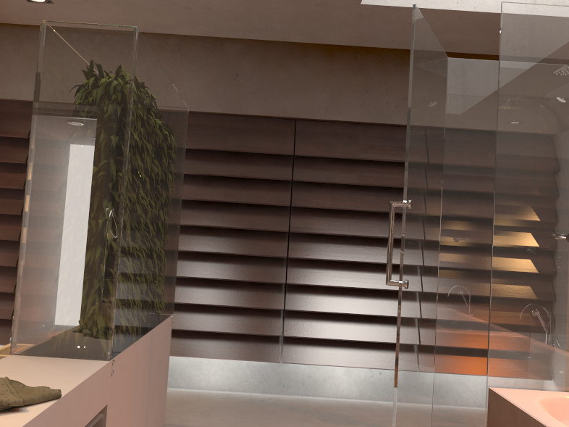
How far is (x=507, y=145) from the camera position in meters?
2.84

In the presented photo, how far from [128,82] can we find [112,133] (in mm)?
195

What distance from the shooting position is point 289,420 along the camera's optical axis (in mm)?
3902

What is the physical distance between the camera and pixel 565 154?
2.85m

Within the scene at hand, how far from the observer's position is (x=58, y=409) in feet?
5.66

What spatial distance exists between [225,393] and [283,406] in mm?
469

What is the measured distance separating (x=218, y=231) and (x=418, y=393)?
2.04 m

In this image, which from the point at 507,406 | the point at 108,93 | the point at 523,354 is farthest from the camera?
the point at 523,354

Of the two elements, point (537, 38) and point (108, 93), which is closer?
point (108, 93)

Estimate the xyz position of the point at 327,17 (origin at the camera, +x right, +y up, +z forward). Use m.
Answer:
(0.27, 1.25, 4.05)

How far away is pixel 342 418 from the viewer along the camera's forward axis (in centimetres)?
401

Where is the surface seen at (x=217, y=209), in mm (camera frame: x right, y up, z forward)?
(-498, 28, 4767)

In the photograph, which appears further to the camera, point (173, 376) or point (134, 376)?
point (173, 376)

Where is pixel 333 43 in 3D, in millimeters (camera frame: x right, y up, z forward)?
(351, 1217, 4582)

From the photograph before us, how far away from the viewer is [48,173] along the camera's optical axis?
228cm

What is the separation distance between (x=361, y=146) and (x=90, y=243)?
2.88 metres

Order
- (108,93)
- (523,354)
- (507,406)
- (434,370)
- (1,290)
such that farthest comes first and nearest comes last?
(1,290), (434,370), (523,354), (507,406), (108,93)

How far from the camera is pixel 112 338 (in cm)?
227

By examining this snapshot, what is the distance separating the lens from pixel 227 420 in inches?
149

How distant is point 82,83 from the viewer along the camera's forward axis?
2298 millimetres

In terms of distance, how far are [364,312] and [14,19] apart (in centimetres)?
325

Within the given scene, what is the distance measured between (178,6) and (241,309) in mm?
2177

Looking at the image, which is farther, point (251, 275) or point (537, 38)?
point (251, 275)
